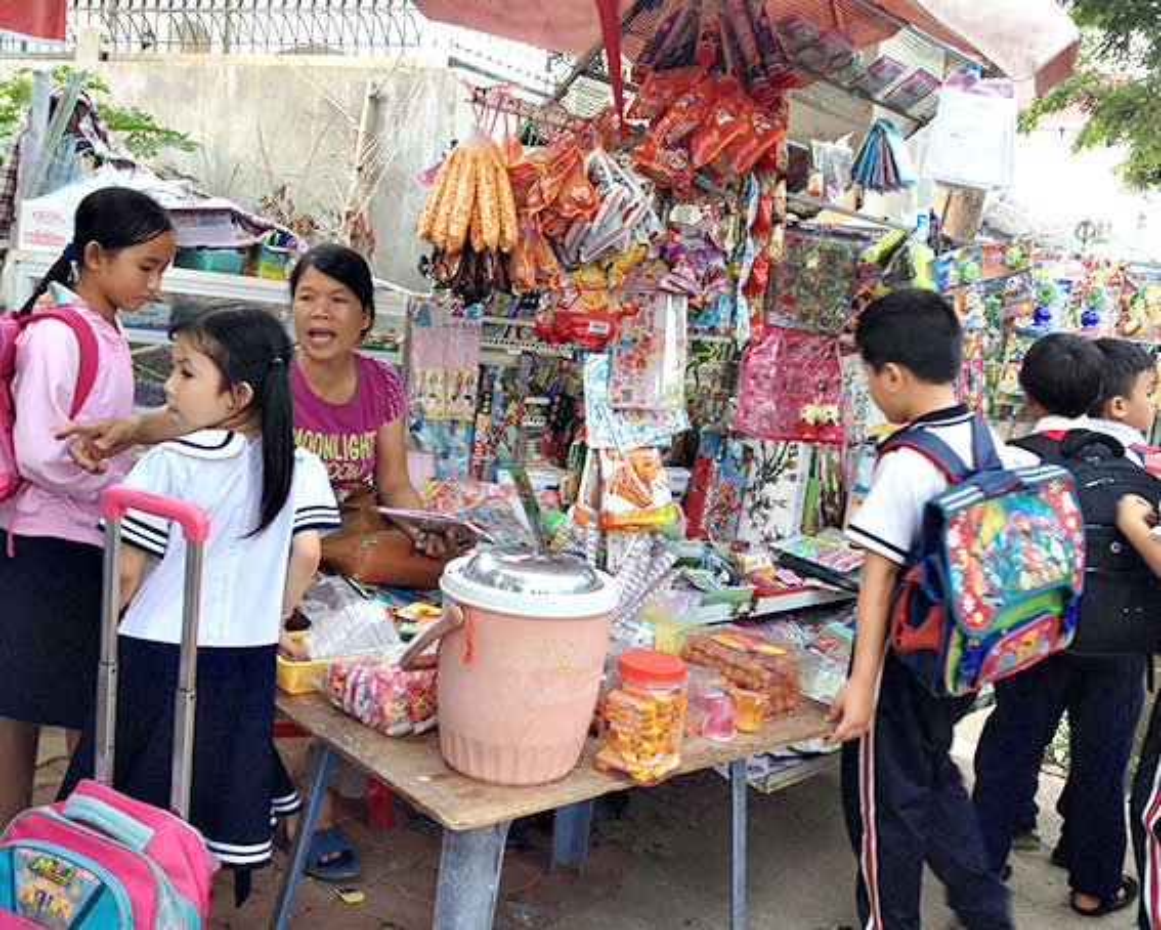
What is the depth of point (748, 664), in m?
2.580
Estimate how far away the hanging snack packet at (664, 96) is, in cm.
320.5
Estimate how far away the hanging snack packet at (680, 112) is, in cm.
313.7
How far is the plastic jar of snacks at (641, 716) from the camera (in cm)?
202.9
